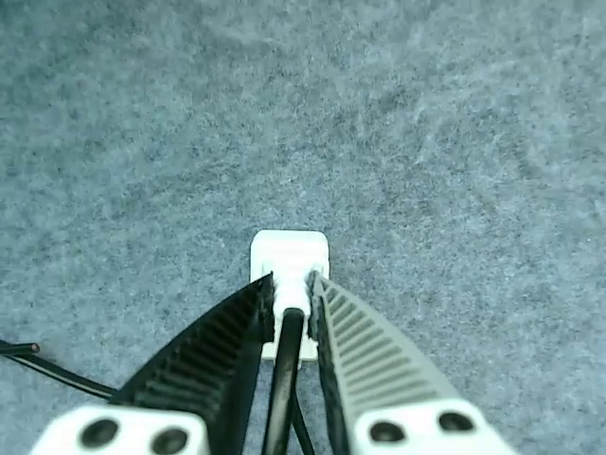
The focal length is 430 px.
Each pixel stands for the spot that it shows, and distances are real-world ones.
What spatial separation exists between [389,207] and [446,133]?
0.117 ft

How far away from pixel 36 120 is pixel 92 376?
11.2 cm

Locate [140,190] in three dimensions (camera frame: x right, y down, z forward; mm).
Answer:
(-66, -16, 175)

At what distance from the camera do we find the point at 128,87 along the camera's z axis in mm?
168

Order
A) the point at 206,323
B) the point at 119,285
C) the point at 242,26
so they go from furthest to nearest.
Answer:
1. the point at 119,285
2. the point at 242,26
3. the point at 206,323

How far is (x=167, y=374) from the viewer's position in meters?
0.088

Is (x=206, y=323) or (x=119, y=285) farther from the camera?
(x=119, y=285)

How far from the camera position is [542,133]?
16.6cm

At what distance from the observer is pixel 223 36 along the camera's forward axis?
16.3cm

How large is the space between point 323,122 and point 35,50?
116 millimetres

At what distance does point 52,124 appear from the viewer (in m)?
0.171

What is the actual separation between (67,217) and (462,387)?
0.602 feet

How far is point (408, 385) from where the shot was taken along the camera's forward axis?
0.280 feet

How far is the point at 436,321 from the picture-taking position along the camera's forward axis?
7.19 inches

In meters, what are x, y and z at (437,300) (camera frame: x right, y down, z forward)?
(0.057, 0.030, 0.181)

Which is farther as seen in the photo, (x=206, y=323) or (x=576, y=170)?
(x=576, y=170)

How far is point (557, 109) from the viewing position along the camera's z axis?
164 mm

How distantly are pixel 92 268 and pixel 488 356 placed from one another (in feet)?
0.569

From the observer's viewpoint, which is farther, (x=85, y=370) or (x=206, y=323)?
(x=85, y=370)

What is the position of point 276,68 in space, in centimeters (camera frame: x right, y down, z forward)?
(-1.0, -6.1, 16.4)

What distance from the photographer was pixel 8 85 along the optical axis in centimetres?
17.0

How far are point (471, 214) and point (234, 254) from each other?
98 millimetres

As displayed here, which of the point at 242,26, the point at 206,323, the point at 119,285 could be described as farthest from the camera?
the point at 119,285
